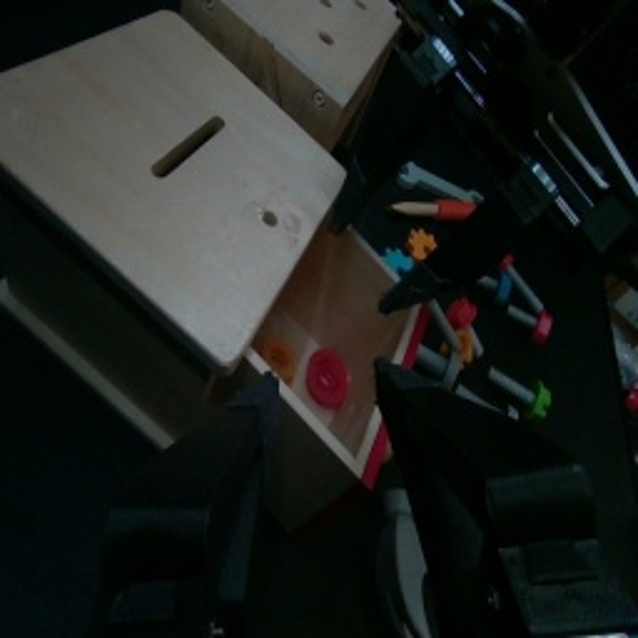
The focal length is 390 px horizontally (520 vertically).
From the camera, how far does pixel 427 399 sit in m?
0.102

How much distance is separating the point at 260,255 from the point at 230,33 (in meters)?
0.144

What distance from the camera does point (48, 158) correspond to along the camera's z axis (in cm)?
17.2

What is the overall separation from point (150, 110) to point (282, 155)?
7.5cm

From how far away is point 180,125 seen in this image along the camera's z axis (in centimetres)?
21.3

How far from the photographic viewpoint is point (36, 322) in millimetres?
231

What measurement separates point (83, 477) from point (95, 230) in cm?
11.3

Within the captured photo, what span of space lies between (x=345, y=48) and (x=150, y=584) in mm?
303

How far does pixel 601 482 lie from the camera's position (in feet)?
1.363

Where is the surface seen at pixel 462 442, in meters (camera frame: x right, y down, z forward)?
(0.032, 0.019, 0.081)

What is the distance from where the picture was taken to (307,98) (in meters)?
0.266

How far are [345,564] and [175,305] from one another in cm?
17.5

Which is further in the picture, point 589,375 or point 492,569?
point 589,375

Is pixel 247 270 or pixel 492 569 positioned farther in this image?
pixel 247 270

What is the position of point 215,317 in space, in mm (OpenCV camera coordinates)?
(-42, -2, 170)

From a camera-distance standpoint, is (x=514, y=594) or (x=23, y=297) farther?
(x=23, y=297)

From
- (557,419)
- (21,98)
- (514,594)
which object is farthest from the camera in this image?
(557,419)

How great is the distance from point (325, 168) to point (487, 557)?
0.205 m

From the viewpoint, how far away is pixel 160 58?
0.230 meters

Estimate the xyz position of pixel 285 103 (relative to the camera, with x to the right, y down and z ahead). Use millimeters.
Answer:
(-19, -116, 273)

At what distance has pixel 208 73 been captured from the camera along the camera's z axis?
24.2 centimetres

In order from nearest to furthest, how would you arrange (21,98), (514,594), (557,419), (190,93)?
(514,594) < (21,98) < (190,93) < (557,419)

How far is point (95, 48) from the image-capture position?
0.212m
